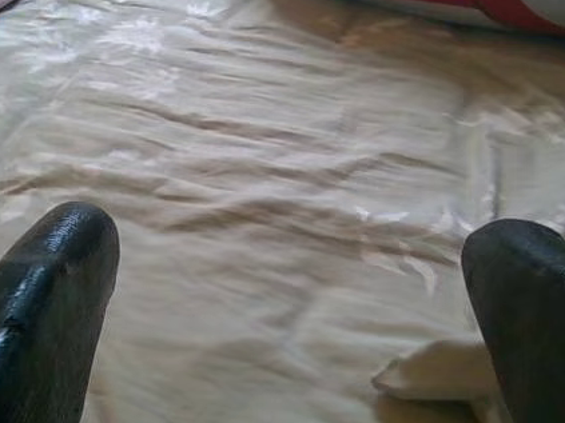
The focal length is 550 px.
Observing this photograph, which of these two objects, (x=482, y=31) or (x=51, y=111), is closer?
(x=51, y=111)

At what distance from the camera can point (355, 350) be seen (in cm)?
32.5

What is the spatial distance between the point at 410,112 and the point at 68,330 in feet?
1.575

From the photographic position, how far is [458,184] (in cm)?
44.7

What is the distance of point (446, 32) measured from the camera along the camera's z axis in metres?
0.631

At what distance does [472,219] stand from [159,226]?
235mm

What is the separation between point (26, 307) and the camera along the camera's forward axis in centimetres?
6.4

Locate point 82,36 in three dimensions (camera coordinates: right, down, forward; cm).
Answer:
(-21.0, -18.3, 55.0)

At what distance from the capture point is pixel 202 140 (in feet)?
1.479

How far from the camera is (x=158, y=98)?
0.487 meters

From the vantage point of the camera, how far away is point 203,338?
1.038 feet

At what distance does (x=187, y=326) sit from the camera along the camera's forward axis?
32.1 centimetres

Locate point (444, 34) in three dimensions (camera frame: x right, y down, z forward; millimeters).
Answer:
(185, -205, 628)

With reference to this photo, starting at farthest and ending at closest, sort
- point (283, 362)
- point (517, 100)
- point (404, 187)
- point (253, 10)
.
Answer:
point (253, 10) → point (517, 100) → point (404, 187) → point (283, 362)

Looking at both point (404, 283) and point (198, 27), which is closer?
point (404, 283)

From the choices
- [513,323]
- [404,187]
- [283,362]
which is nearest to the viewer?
[513,323]

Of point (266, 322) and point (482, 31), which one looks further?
point (482, 31)

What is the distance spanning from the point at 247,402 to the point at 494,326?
0.223 metres

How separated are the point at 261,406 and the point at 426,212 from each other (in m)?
0.204

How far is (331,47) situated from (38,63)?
30.4cm

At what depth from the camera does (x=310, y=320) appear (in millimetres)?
336

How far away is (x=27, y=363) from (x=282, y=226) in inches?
13.01

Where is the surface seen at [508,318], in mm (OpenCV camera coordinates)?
(37, 18, 90)
